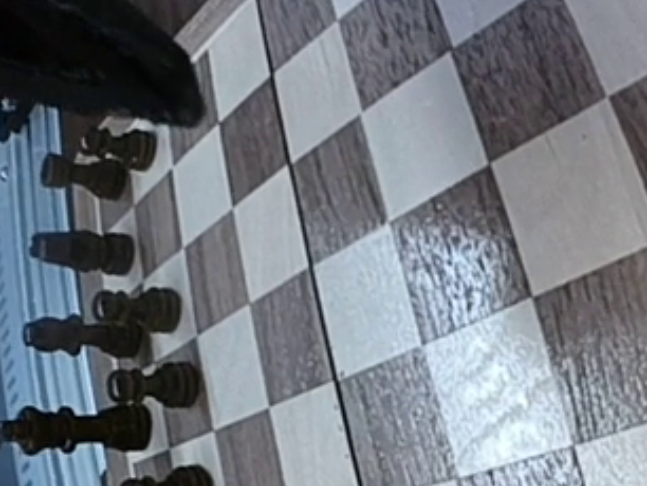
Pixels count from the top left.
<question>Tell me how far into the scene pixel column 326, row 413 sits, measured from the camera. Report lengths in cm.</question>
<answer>Approximately 17.8 centimetres</answer>
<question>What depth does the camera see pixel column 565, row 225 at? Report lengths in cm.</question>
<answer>Approximately 13.5 centimetres</answer>
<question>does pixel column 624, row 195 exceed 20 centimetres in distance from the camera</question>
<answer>No</answer>
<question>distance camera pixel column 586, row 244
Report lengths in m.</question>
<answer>Approximately 0.131 metres</answer>
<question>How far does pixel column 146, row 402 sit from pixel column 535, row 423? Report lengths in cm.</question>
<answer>Approximately 15.6 centimetres</answer>
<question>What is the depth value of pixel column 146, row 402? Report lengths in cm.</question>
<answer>Approximately 24.7 centimetres</answer>
